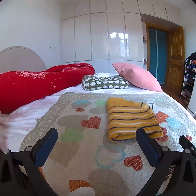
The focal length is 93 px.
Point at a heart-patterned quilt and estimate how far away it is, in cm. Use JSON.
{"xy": [82, 150], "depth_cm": 27.2}
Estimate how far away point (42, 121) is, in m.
0.405
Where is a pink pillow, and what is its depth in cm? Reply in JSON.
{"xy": [136, 77], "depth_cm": 62.2}
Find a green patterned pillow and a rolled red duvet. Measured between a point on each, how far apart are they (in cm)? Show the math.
Green patterned pillow: at (105, 82), depth ~ 78.0 cm
Rolled red duvet: at (29, 87), depth ~ 55.4 cm
Difference in the image plane ~ 57.3 cm
Depth difference = 78.0 - 55.4 = 22.6 cm
Distance = sqrt(difference in the image plane**2 + depth difference**2) = sqrt(57.3**2 + 22.6**2) = 61.6 cm
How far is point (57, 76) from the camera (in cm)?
73.9
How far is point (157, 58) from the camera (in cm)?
246.4
